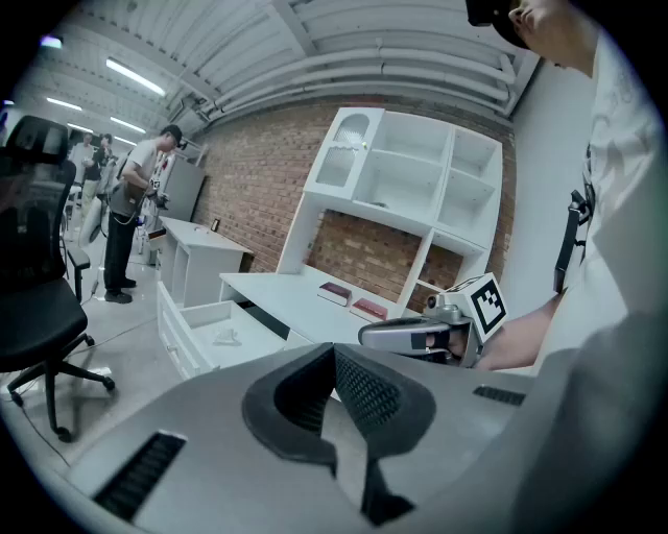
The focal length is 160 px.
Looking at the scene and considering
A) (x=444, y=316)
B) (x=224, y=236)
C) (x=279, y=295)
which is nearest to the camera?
(x=444, y=316)

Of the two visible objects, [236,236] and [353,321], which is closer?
[353,321]

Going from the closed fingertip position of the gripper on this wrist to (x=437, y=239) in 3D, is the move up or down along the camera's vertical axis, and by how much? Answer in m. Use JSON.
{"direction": "up", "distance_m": 0.196}

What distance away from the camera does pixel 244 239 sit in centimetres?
144.3

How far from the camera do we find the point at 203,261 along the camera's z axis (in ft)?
3.154

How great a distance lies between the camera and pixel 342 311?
71.3 centimetres

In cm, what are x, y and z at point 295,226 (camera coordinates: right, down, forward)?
(-22.3, -24.1, 90.9)

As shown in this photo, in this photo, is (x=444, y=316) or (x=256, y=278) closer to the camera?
(x=444, y=316)

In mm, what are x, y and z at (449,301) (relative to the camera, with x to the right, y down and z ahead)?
(164, 49, 191)

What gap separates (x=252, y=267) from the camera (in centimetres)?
140.0

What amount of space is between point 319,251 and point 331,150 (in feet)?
2.223

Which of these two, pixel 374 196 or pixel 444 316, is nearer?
pixel 444 316

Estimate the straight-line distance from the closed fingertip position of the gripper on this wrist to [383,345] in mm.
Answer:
84

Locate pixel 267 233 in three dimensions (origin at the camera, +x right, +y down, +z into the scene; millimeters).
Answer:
(-589, -307, 1339)

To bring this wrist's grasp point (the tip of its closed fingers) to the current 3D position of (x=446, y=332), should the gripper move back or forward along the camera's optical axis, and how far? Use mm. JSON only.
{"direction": "forward", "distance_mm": 50}

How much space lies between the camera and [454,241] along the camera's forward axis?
622mm

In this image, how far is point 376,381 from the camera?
2.54 inches

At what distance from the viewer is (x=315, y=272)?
1088 millimetres

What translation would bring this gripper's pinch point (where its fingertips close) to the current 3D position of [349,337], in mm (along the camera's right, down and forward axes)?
(44, 180, 387)

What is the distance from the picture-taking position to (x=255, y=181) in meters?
1.426

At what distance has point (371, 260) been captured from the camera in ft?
3.371

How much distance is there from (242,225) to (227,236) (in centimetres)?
28.4

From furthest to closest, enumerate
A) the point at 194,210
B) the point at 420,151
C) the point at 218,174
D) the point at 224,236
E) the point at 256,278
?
the point at 194,210 → the point at 218,174 → the point at 224,236 → the point at 420,151 → the point at 256,278

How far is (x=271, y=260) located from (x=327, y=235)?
0.549m

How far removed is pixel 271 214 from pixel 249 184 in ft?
1.791

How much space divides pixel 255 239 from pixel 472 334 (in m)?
1.579

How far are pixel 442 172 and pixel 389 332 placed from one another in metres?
0.861
